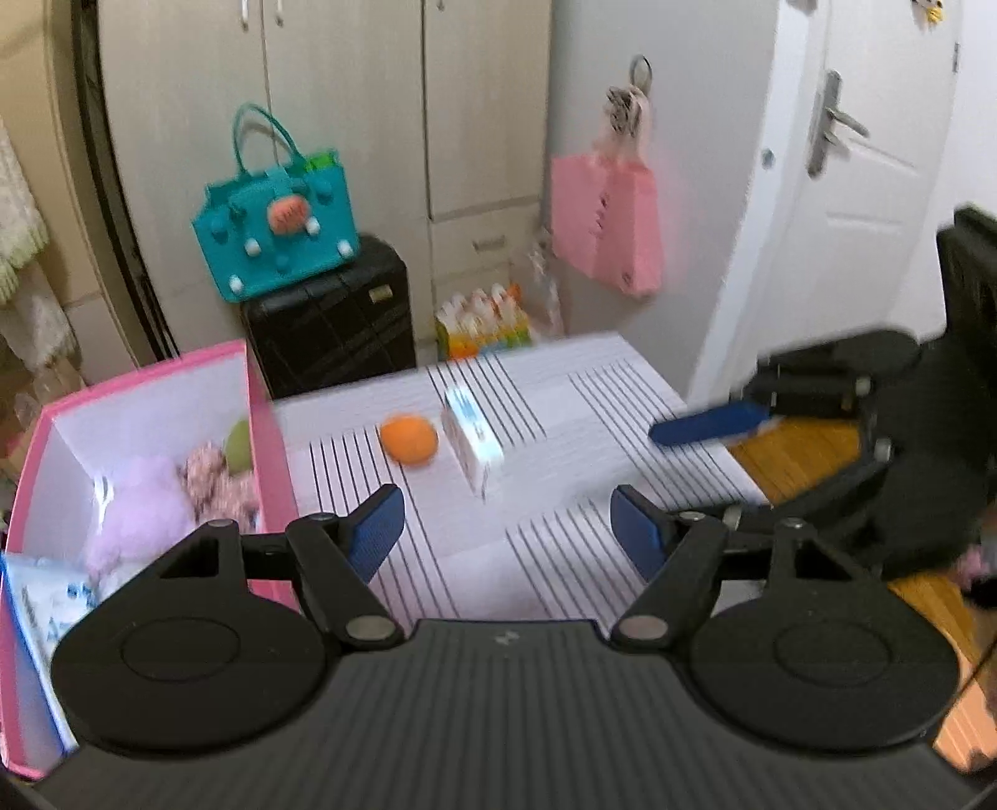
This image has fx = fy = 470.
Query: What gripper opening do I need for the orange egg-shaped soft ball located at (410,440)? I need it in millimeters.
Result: I'd put it at 46 mm.
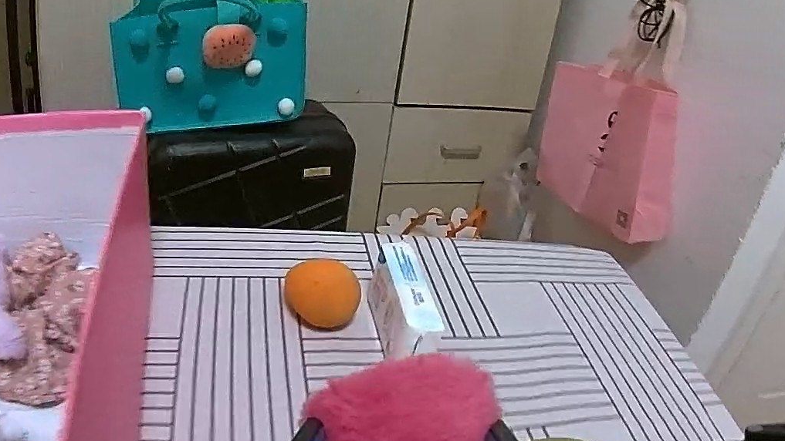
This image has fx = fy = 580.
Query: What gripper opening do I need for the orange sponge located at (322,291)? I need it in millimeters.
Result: I'd put it at 45 mm.
